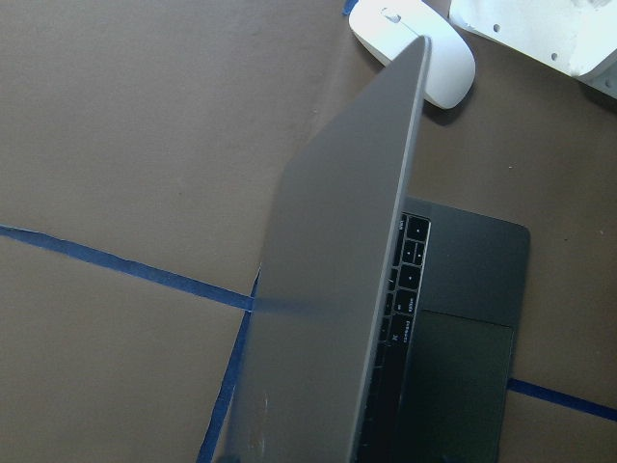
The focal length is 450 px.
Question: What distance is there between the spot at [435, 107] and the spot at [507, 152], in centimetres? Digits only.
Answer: 7.5

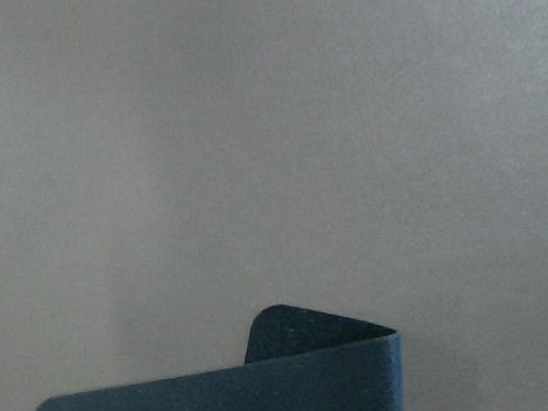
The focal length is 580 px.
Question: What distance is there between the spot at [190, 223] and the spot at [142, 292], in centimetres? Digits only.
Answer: 3.2

